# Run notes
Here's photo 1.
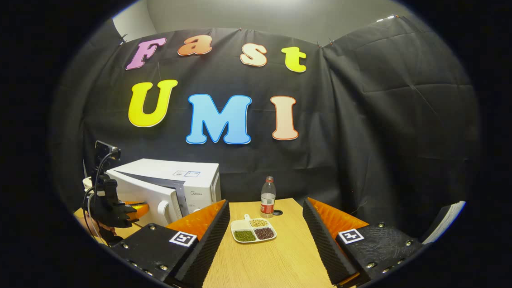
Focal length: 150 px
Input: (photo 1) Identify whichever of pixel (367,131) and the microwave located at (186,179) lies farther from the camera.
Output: pixel (367,131)
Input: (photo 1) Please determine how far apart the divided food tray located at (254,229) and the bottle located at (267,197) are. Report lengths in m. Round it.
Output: 0.17
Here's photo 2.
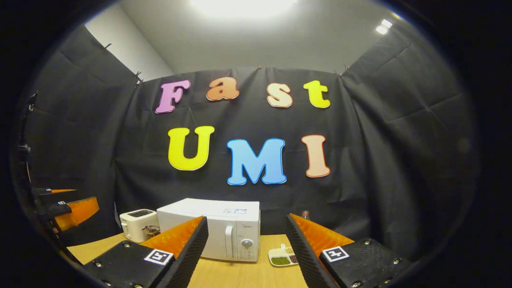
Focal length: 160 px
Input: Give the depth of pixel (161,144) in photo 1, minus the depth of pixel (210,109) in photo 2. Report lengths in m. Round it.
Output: -0.31
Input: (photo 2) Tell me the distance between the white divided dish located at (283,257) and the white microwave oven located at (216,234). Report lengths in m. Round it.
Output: 0.31
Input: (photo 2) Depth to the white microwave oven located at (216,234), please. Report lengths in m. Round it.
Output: 0.46
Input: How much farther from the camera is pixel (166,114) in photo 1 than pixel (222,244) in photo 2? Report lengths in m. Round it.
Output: 0.22
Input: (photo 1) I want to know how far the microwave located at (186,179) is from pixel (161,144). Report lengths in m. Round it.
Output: 0.40
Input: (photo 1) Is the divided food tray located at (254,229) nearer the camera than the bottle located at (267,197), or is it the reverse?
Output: divided food tray
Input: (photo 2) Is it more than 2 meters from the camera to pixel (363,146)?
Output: no
